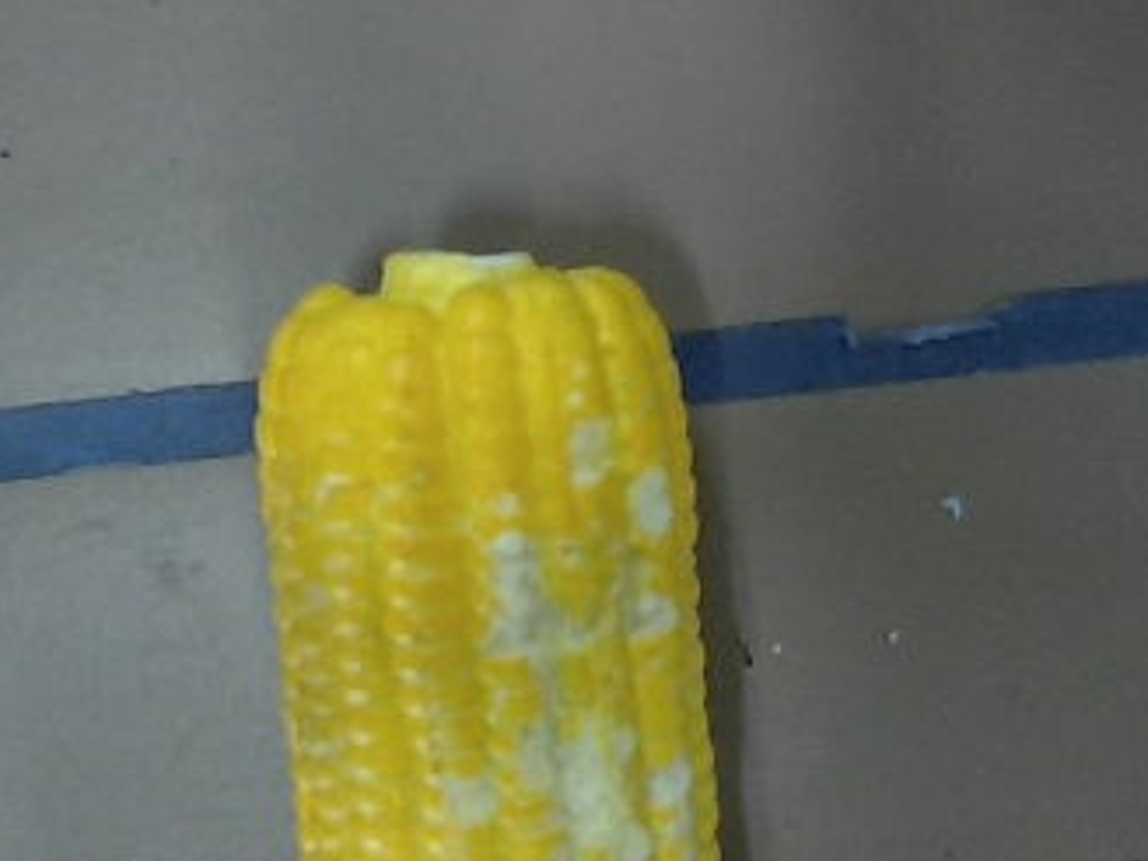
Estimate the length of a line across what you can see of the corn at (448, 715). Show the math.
Physical span ≈ 4.8 cm
Endpoints: (289, 727), (701, 698)
Span in pixels = √((701 − 289)² + (727 − 698)²) = 413 px
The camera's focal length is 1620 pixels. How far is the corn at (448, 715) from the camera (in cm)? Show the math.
Distance from the camera = focal length × physical span ÷ span in pixels = 1620 × 4.8 ÷ 413 = 18.8 cm
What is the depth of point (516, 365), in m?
0.18
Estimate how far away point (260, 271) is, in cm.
22.1
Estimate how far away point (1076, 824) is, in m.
0.22
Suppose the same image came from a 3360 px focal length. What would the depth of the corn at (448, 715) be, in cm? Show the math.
Distance from the camera = focal length × physical span ÷ span in pixels = 3360 × 4.8 ÷ 413 = 39.1 cm
